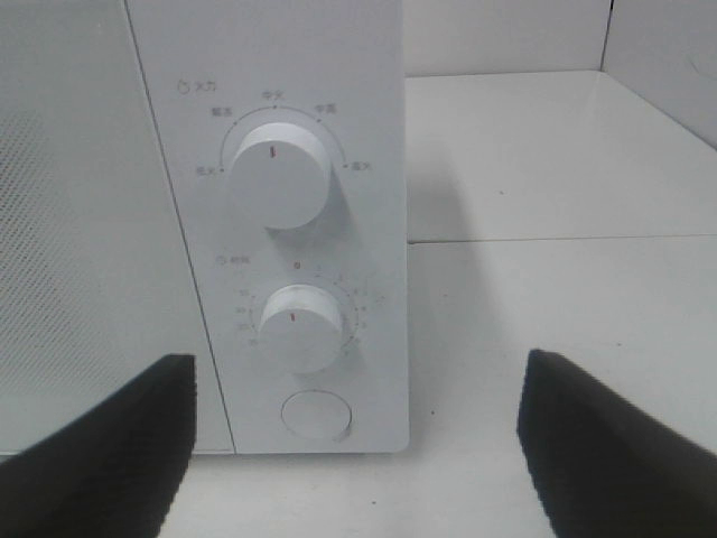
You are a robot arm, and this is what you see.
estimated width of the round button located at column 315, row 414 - 35 mm
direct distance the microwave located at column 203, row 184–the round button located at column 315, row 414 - 131 mm
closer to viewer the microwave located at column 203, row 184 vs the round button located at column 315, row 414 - The microwave
